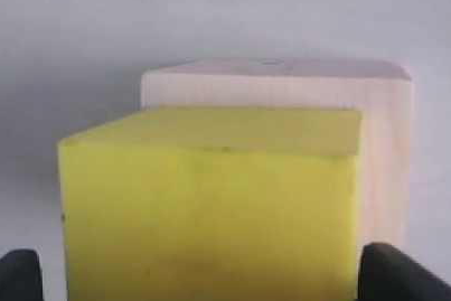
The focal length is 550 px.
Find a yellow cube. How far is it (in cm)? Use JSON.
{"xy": [210, 266], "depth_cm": 10.7}
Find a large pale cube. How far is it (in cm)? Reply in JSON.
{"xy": [317, 104], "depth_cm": 15.4}
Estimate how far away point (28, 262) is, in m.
0.109
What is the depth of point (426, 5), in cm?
21.3
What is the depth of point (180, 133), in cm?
11.8
